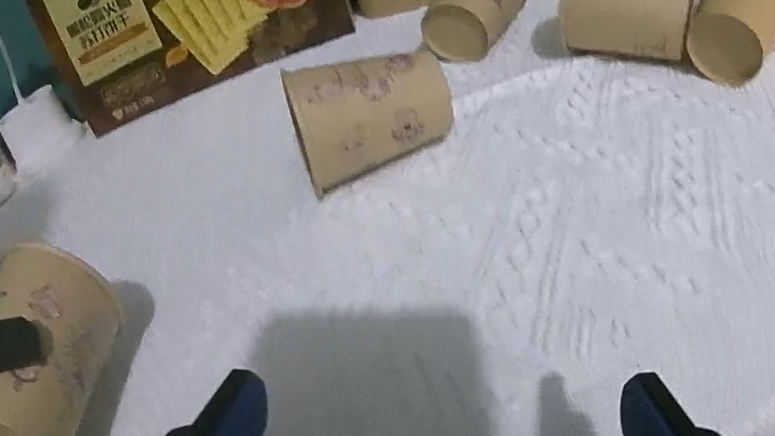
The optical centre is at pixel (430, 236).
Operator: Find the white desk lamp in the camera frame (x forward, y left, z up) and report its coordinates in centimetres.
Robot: (46.6, 49.9, 13.3)
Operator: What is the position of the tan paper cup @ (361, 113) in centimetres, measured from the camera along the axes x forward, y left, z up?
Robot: (24.9, 4.0, 6.2)
